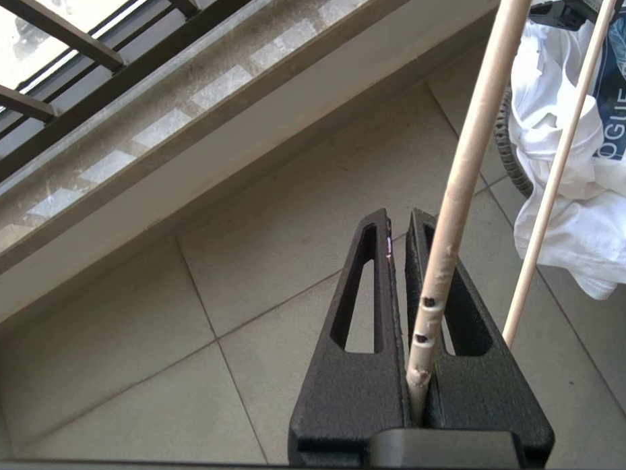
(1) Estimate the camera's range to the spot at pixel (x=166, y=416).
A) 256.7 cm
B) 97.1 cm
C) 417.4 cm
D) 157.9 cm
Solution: B
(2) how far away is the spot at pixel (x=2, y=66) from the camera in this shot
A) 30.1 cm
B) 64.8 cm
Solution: B
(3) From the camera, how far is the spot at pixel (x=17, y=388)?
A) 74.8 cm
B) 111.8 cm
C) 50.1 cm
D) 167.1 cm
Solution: B
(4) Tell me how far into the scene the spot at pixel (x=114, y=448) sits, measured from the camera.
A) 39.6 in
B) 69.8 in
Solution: A
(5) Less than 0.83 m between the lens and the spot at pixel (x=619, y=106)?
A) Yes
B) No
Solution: A
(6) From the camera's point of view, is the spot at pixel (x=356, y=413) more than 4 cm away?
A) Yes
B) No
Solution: A
